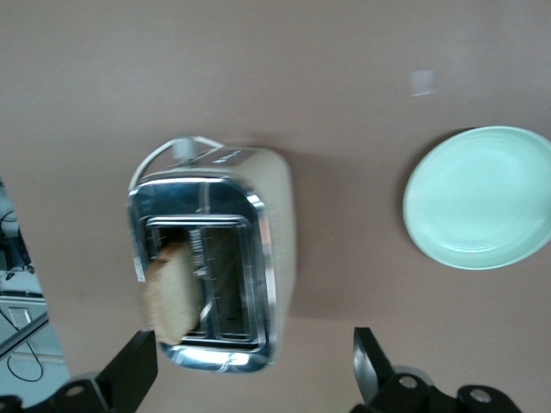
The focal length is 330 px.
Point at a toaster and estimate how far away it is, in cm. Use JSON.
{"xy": [222, 200], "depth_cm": 32.2}
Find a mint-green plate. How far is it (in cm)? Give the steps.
Position in the image: (477, 197)
Edge pixels: (476, 128), (476, 268)
Span in the image = 268 - 128 = 140 px
Real span: about 19.7 cm
Distance = focal length * real span / span in the image = 330 * 19.7 / 140 = 46.4 cm
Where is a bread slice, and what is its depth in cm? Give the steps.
Position in the image: (170, 292)
Edge pixels: (167, 246), (175, 344)
Span in the image = sqrt((175 - 167)^2 + (344 - 246)^2) = 98 px
Real span: about 10.6 cm
Distance = focal length * real span / span in the image = 330 * 10.6 / 98 = 35.7 cm
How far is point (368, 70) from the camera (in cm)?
42.8
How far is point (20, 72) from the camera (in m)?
0.505
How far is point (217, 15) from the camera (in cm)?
43.5
